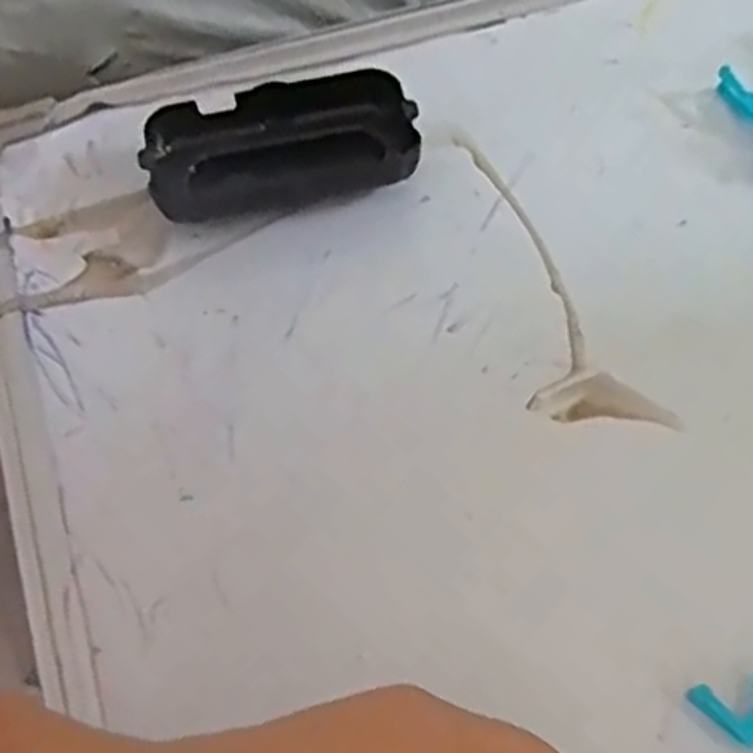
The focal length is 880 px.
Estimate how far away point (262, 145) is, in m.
0.362
